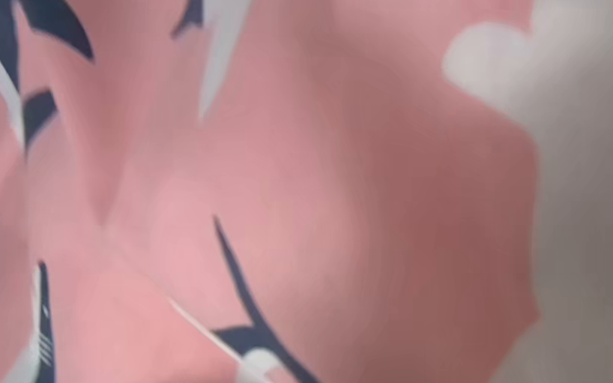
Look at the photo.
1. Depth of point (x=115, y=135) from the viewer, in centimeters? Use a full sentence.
Looking through the camera, point (x=115, y=135) is about 14.0 centimeters away.
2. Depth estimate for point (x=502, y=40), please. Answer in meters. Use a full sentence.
From where the picture was taken, point (x=502, y=40) is about 0.074 meters away.
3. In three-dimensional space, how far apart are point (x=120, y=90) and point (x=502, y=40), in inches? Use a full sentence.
The actual distance between point (x=120, y=90) and point (x=502, y=40) is close to 3.8 inches.
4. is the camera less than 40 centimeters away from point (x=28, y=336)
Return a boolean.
True
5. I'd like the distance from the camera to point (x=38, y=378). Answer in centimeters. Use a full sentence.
The z-distance from the camera to point (x=38, y=378) is 18.2 centimeters.
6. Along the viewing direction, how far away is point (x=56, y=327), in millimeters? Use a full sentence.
Along the camera's viewing axis, point (x=56, y=327) is 168 millimeters out.
